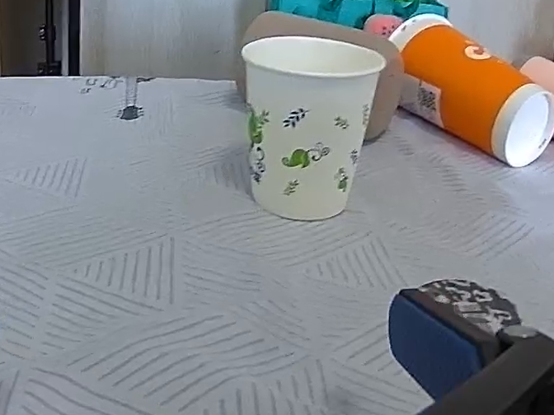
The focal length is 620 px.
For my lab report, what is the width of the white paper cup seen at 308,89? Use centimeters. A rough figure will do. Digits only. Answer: 6
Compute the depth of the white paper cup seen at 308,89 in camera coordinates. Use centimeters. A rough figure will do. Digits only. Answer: 27
